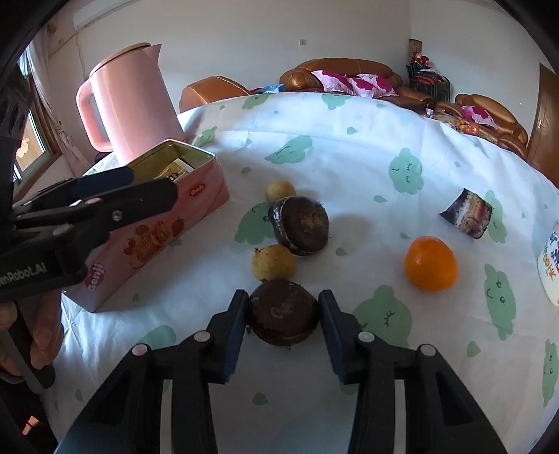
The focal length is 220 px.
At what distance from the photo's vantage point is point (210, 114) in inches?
13.12

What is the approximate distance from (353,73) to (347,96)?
9.016 feet

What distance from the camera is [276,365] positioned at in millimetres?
105

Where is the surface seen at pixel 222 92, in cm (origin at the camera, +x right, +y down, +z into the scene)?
(-35.3, -88.0, 101.4)

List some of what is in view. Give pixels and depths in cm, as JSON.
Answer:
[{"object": "chocolate pie", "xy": [284, 316], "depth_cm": 10.1}, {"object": "tablecloth", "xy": [349, 168], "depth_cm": 22.2}]

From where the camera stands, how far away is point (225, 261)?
0.520 ft

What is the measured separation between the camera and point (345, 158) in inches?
9.18

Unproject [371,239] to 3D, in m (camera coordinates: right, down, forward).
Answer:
(0.069, -0.001, 0.157)

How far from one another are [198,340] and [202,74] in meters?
2.549

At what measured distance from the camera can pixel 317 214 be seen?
14.6 centimetres

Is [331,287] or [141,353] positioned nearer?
[141,353]

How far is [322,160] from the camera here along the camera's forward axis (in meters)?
0.237

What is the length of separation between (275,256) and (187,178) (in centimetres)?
10.5

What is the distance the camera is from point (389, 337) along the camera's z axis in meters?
0.106

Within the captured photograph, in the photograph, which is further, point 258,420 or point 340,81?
point 340,81

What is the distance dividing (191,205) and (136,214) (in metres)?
0.098

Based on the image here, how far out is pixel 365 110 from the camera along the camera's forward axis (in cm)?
22.6

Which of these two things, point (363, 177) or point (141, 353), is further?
point (363, 177)
